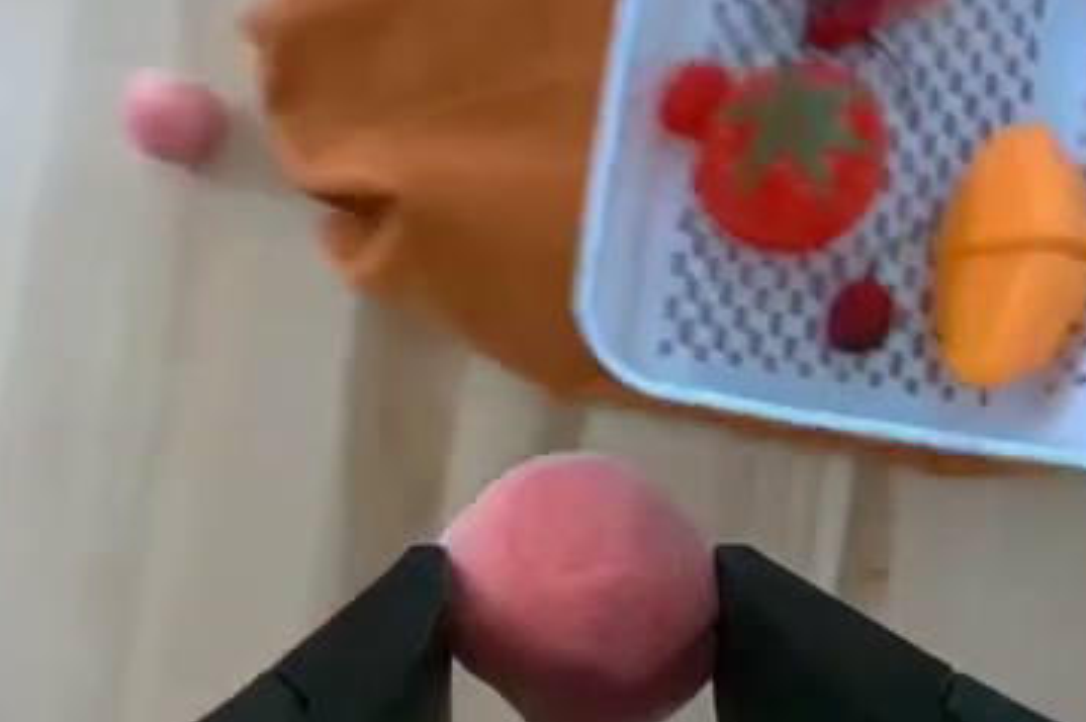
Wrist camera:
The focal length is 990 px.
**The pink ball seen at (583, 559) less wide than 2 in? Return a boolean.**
true

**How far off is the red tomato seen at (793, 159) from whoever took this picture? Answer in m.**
Somewhere near 0.274 m.

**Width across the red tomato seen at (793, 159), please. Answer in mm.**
That'd be about 52 mm.

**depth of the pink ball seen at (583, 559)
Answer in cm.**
I'd estimate 9.8 cm.

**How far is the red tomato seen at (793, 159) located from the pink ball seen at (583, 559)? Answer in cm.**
Roughly 21.0 cm in a straight line.

